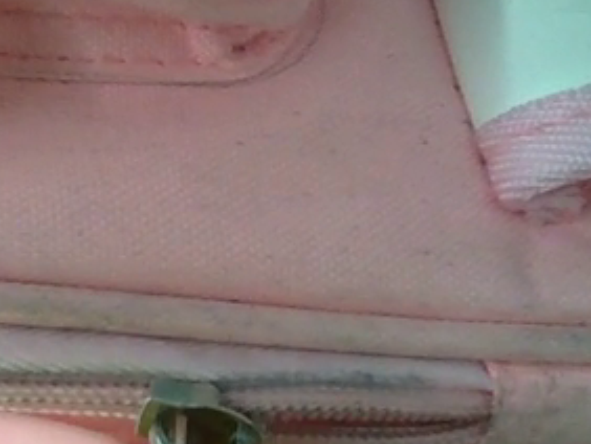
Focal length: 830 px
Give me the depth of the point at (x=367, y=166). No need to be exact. Approx. 0.12m.
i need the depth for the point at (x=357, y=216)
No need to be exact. Approx. 0.11m.
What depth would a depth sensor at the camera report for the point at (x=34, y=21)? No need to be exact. Approx. 0.11m.
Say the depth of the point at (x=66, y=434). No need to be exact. Approx. 0.10m.
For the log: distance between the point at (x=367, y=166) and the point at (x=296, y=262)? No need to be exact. Approx. 0.02m.
